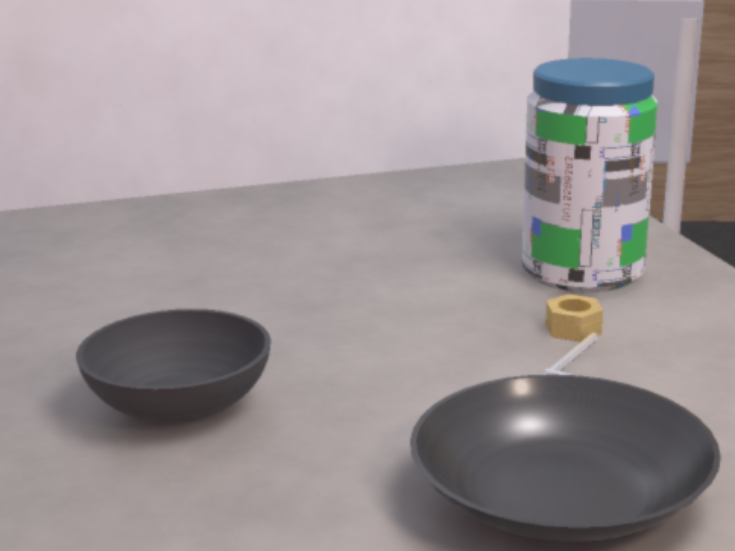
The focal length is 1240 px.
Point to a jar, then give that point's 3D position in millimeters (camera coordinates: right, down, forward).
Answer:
[588,173], at (142, -66, 790)

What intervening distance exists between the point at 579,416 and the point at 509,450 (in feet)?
0.141

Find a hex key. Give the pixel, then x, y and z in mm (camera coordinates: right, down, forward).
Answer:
(571,355), at (120, 47, 723)

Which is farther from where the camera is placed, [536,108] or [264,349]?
[536,108]

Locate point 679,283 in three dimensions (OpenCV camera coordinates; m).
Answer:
(0.214, 0.005, 0.838)

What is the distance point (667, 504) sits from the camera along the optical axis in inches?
21.92

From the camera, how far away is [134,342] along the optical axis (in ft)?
2.337

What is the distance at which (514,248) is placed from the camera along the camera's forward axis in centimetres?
90.7

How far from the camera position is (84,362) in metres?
0.669

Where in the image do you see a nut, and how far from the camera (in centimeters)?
(573, 318), 74.7 centimeters

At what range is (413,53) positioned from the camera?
1.061 metres

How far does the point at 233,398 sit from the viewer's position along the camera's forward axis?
65.2 cm

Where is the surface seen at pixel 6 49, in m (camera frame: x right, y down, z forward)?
(-0.270, -0.170, 0.965)

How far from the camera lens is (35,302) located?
827 millimetres

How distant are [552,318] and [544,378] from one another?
0.387 ft

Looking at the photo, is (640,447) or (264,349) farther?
(264,349)

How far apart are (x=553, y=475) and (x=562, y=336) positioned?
0.172 m

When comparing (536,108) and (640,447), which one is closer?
(640,447)

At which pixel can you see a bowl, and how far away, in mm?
(565,456), 614 mm

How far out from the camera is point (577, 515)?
56.3 centimetres

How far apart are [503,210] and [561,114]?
0.694ft
